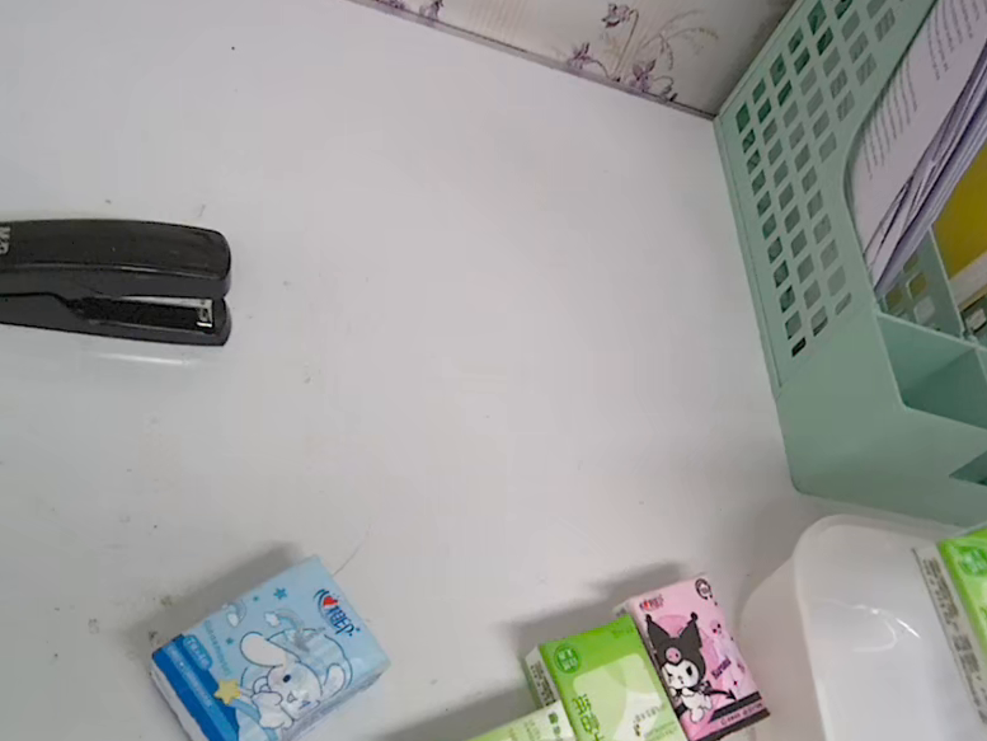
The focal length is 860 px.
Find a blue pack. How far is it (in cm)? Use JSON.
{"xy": [272, 661], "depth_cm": 32.9}
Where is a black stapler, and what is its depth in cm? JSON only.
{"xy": [128, 280], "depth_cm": 36.4}
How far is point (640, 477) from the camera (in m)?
0.483
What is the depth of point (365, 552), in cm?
39.3
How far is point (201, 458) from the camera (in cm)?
38.0
